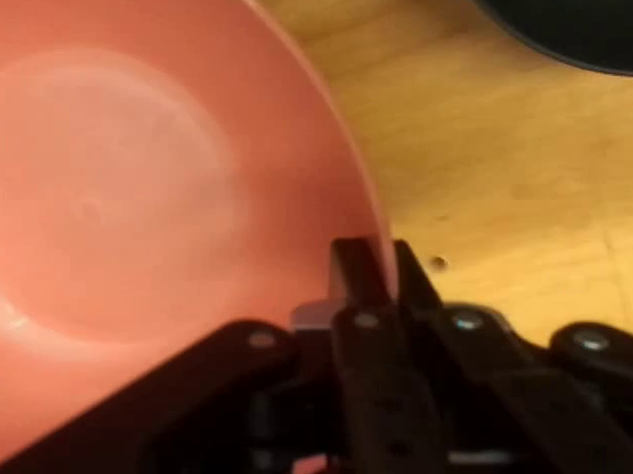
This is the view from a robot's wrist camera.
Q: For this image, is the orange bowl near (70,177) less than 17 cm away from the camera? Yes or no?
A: No.
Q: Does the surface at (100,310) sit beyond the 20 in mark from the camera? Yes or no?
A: No.
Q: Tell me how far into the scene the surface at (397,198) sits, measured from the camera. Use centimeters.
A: It's 38.3 cm away.
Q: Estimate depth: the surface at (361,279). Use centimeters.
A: The depth is 14.8 cm.
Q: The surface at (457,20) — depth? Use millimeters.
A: Approximately 339 mm.
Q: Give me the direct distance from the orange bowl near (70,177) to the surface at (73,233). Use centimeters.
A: Approximately 1.9 cm.
